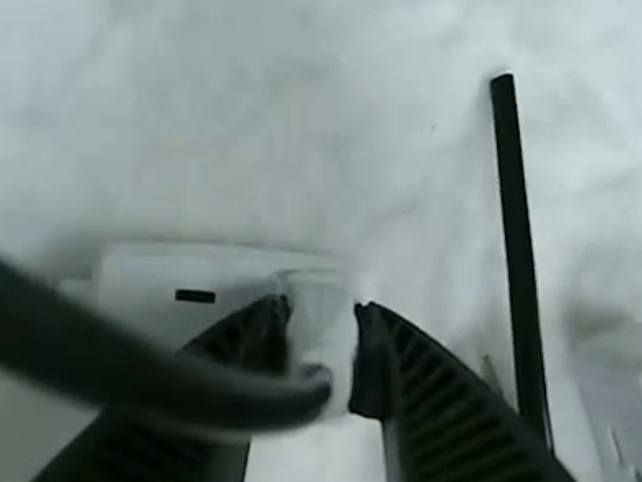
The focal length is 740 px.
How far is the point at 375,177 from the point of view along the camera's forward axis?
0.141 meters

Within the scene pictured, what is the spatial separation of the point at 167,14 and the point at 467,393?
8.6 cm

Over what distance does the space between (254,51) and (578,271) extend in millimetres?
75

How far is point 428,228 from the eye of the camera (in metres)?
0.142

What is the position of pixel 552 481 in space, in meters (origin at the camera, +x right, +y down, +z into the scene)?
(0.029, 0.030, 0.092)

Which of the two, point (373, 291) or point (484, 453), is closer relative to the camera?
point (484, 453)

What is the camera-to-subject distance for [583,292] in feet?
0.467

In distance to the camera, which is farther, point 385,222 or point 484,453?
point 385,222

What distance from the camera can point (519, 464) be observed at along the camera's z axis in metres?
0.095

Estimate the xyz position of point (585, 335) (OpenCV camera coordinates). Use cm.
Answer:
(5.1, 1.9, 14.3)

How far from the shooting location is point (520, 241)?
0.138 m

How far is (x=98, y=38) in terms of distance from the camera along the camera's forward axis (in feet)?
0.453

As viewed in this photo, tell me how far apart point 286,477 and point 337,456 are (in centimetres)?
1.0

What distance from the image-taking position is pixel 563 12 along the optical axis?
0.140m

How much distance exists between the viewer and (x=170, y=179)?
0.460 ft

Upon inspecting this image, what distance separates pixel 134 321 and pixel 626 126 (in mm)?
100
